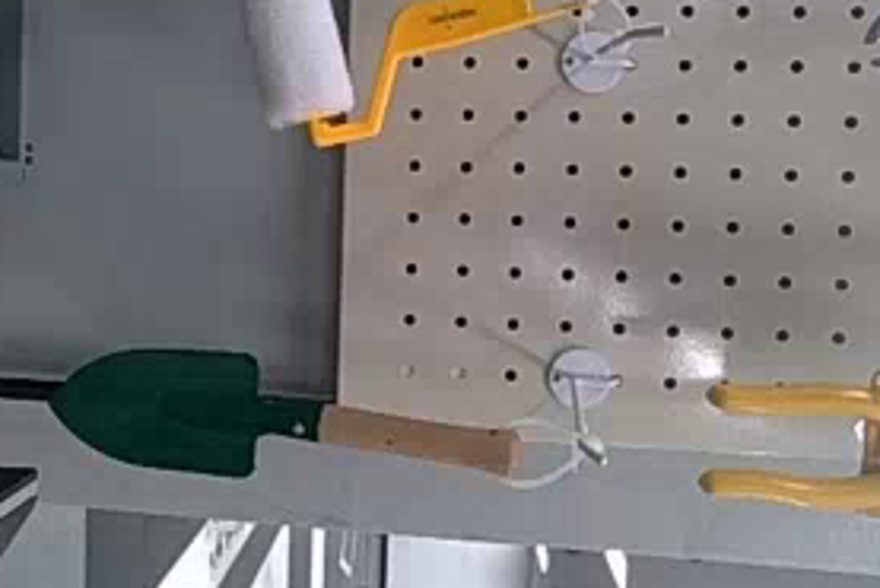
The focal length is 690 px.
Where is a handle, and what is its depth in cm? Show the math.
Pixel: (449, 443)
Endpoints: (318, 427), (517, 454)
Apparent size = √((517 - 318)² + (454 - 427)²) = 201 px
True size ≈ 8.7 cm
Depth = focal length × true size / apparent size = 690 × 8.7 / 201 = 29.9 cm
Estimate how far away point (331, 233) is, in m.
0.42
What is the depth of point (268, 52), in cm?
29.9
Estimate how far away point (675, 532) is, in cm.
40.8
